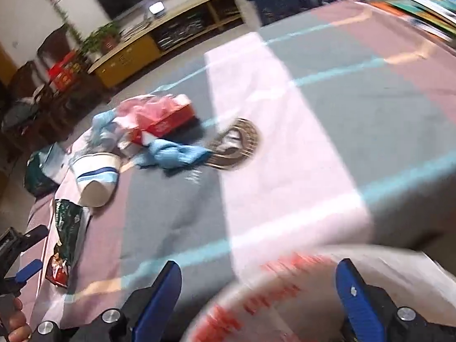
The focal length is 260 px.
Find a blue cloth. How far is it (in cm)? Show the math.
Pixel: (164, 153)
Endpoints: (170, 169), (173, 142)
Span in pixels = sqrt((173 - 170)^2 + (169 - 142)^2) = 27 px
Real span ≈ 3.5 cm
Depth = focal length * real span / span in pixels = 260 * 3.5 / 27 = 33.7 cm
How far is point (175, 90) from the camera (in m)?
0.474
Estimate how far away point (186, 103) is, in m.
0.330
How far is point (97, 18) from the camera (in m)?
1.676
